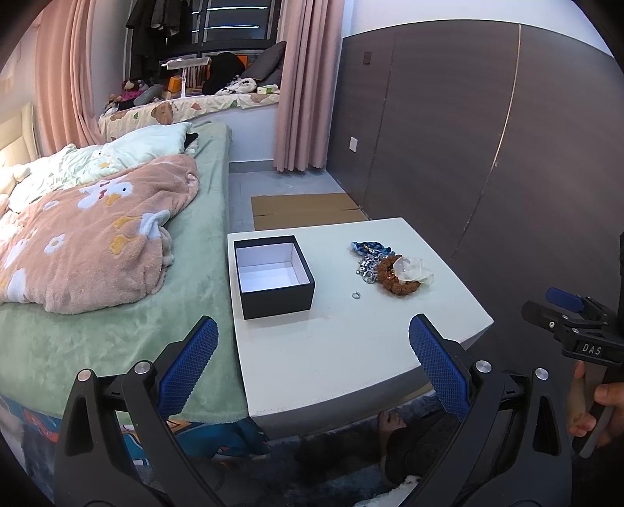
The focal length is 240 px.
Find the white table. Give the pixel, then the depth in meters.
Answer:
(332, 351), 0.316 meters

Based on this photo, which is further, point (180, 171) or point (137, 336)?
point (180, 171)

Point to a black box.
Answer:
[273,277]

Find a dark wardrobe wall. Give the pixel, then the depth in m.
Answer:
[488,137], 0.596 m

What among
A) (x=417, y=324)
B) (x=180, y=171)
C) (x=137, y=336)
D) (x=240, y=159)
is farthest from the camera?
(x=240, y=159)

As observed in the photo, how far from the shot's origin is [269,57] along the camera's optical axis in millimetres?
1549

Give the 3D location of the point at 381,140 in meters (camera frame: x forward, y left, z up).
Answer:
(1.218, -0.391, 0.623)

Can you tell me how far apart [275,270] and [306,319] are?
115 mm

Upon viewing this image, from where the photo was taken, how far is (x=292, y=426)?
1.144ft

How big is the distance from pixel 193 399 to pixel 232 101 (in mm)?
1864

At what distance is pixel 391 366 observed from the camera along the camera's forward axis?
29.8 cm

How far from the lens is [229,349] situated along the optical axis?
0.30 m

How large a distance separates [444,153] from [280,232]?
30.25 inches

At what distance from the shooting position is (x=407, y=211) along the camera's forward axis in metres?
1.11

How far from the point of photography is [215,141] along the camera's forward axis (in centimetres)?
108.1

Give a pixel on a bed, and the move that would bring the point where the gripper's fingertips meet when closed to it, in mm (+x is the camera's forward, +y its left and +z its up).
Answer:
(117,273), offset (167, 320, -4)

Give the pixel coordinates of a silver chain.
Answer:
[367,267]

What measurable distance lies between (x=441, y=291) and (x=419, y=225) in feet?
2.28

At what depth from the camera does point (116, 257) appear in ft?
1.00

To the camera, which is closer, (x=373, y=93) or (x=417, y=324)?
(x=417, y=324)

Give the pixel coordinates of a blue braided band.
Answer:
(369, 247)

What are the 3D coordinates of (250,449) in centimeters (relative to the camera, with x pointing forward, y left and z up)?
(29.7, 10.5, -34.2)

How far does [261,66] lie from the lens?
158.0cm
